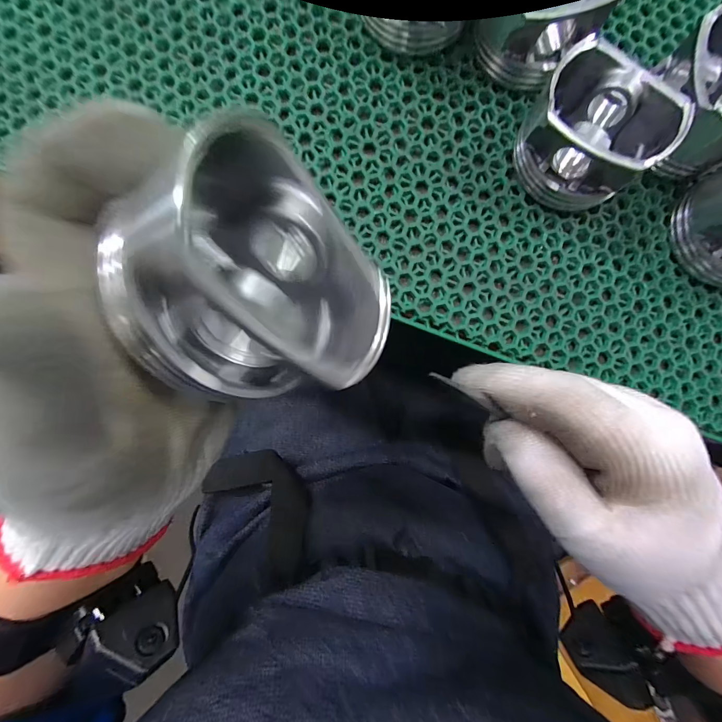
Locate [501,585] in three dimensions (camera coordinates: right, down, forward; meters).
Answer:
(0.107, 0.171, 0.262)

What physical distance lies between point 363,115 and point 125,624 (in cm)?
30.8

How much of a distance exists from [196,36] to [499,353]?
11.34 inches

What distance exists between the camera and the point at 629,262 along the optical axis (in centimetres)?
23.3

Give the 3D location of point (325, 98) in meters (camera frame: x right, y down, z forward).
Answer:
(-0.024, -0.174, 0.227)

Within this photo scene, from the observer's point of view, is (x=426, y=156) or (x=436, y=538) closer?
(x=426, y=156)

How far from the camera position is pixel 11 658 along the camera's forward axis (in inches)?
5.76

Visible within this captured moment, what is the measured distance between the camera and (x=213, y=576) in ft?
1.074

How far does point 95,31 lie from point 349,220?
0.201 meters

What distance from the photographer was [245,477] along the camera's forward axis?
355 mm

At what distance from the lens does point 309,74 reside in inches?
8.92

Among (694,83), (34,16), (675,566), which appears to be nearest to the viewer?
(675,566)

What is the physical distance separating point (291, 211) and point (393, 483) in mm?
267

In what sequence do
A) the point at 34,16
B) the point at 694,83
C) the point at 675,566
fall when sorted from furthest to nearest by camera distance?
the point at 34,16
the point at 694,83
the point at 675,566

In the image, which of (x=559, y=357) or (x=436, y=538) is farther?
(x=436, y=538)

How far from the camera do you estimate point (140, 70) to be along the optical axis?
0.221m

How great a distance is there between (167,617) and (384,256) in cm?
22.6

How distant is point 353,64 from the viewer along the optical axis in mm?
228

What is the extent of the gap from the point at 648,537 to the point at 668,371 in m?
0.163

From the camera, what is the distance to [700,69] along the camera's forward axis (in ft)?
0.624

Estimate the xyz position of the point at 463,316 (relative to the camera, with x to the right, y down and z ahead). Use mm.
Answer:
(68, -30, 226)

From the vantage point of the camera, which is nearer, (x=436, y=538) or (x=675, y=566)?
(x=675, y=566)

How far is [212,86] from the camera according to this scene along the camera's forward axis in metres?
0.223
